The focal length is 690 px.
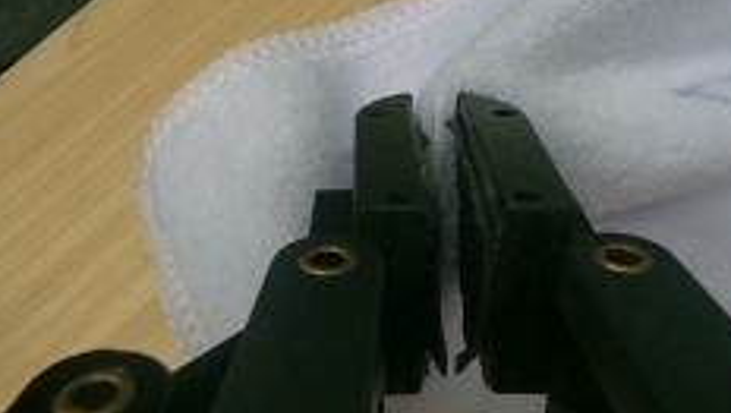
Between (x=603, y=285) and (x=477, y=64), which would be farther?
(x=477, y=64)

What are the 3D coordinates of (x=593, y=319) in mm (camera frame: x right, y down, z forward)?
(23, 11, 68)

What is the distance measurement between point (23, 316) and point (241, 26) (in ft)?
0.433

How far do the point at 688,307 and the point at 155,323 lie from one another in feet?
0.629

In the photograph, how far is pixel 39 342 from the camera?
24.0 centimetres

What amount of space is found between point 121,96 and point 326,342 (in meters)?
0.235

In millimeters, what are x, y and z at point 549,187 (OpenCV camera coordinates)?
(23, -2, 84)

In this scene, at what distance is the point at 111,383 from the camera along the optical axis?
0.066 metres

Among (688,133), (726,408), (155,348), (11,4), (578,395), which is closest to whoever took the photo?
(726,408)

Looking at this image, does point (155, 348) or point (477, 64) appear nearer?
point (477, 64)

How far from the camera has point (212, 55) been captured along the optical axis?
266 millimetres

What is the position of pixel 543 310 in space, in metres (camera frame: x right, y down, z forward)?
(0.022, 0.013, 0.084)

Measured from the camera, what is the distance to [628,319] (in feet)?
0.215

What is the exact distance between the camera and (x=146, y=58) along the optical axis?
10.89 inches

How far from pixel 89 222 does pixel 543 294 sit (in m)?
0.209

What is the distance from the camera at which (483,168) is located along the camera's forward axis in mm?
91

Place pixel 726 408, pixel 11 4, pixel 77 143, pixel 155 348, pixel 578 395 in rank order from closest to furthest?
pixel 726 408 → pixel 578 395 → pixel 155 348 → pixel 77 143 → pixel 11 4

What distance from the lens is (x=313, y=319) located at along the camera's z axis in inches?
2.66

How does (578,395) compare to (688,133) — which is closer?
(578,395)

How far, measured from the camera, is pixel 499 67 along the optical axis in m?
0.122

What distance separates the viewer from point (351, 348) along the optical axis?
64 mm

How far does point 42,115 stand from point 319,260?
9.66 inches
